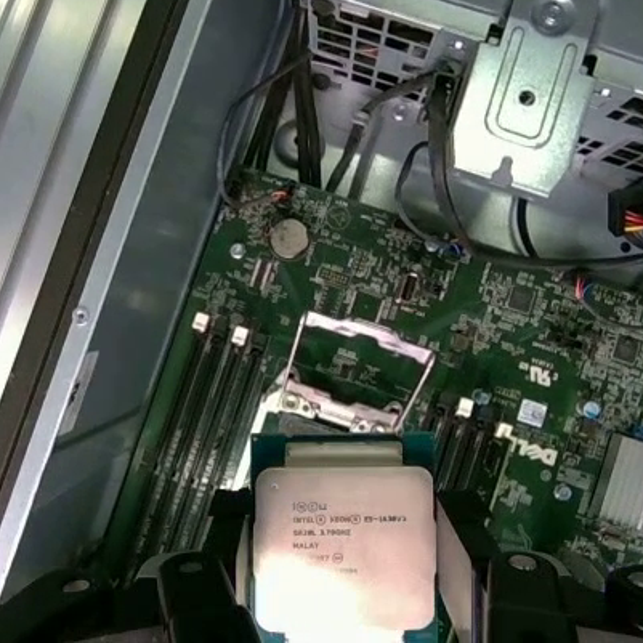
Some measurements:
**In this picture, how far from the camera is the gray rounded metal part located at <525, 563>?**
10.6 centimeters

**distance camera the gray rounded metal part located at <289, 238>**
32.6 centimeters

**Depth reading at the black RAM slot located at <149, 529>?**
32.0 centimeters

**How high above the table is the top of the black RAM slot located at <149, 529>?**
3.5 centimeters

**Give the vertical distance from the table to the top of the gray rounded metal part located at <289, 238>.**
2.3 centimeters

